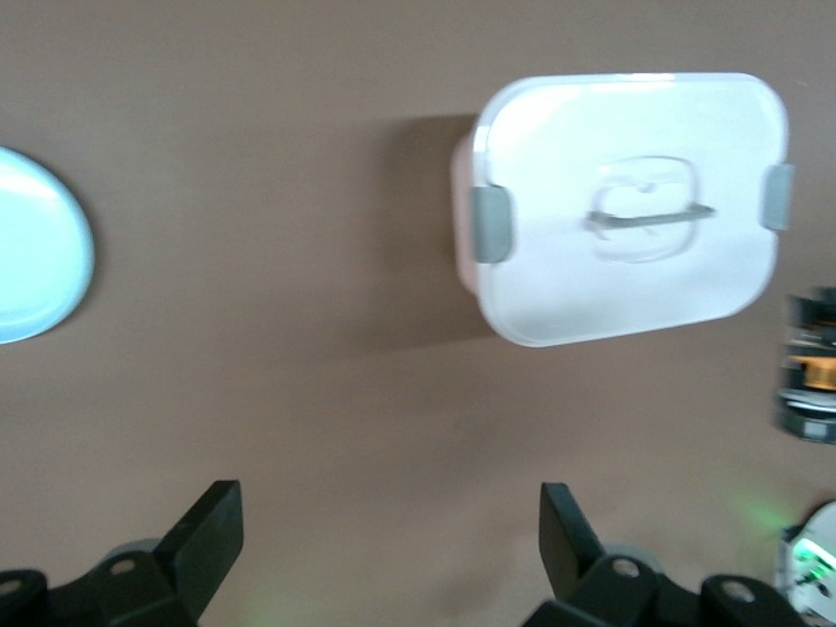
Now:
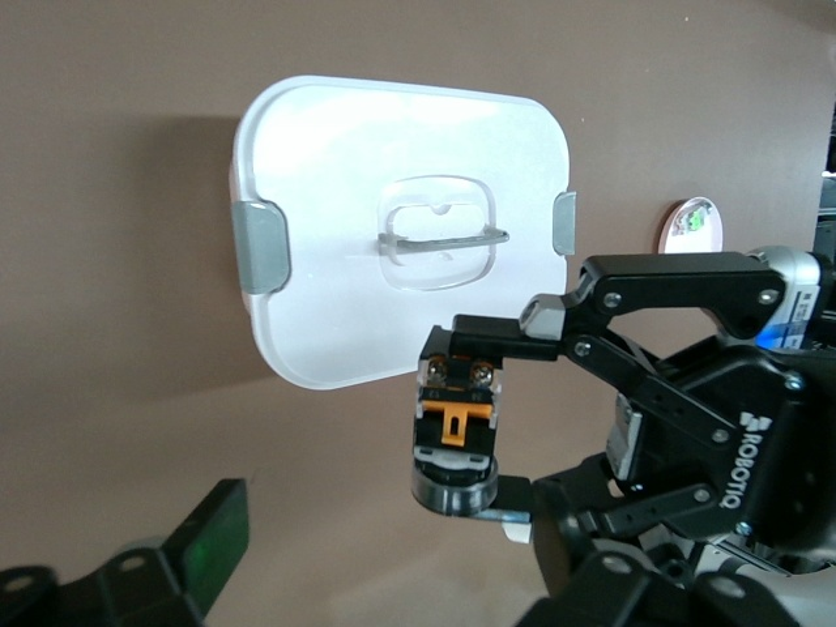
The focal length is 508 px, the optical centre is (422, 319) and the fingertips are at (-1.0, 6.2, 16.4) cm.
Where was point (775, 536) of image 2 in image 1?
out of view
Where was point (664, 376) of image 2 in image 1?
out of view
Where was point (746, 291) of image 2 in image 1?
out of view
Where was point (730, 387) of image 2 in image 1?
out of view
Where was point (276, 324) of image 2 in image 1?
[499, 289]
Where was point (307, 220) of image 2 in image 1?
[528, 200]
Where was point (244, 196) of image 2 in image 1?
[479, 183]
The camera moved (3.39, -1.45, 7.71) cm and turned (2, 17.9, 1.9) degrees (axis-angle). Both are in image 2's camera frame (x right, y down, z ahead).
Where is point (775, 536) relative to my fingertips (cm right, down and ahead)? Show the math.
In image 1: out of view, so can't triangulate
Depth ~ 21.0 cm
Right of the camera ~ 14.8 cm
Down from the camera ~ 9.1 cm
From the fingertips = (right, down, depth) - fingertips = (14.8, 9.1, 21.0) - (-1.0, 6.2, 16.4) = (15.8, 2.9, 4.6) cm
Is that point where the fingertips would close? no
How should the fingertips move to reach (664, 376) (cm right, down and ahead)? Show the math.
In image 1: out of view, so can't triangulate
Depth ~ 21.1 cm
Right of the camera = (x - centre x) * depth / focal length = (664 - 422) * 21.1 / 508 = 10.1 cm
Down from the camera = (y - centre y) * depth / focal length = (376 - 319) * 21.1 / 508 = 2.4 cm
From the fingertips = (right, down, depth) - fingertips = (10.1, 2.4, 21.1) - (-1.0, 6.2, 16.4) = (11.1, -3.8, 4.7) cm
Is that point where the fingertips would close? no
